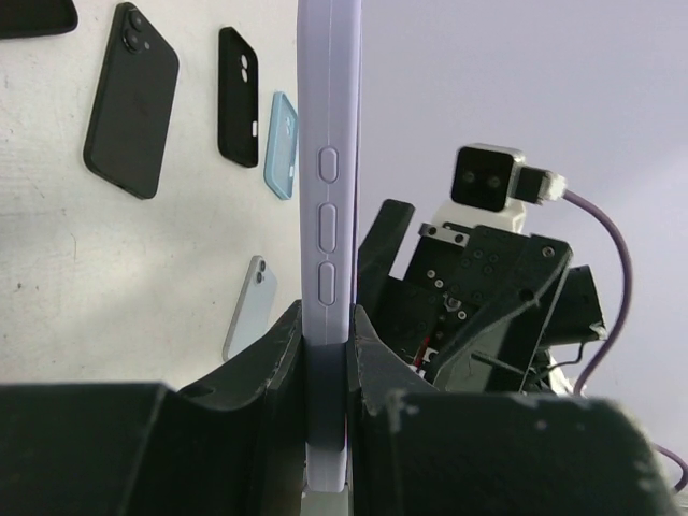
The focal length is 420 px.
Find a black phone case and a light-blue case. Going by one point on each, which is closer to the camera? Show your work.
Black phone case: at (238, 99), depth ~ 49.9 cm
Light-blue case: at (283, 137), depth ~ 63.6 cm
Comparison: 49.9 < 63.6
Closer to the camera: black phone case
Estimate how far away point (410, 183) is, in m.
0.82
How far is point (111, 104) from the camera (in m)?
0.31
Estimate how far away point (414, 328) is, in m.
0.26
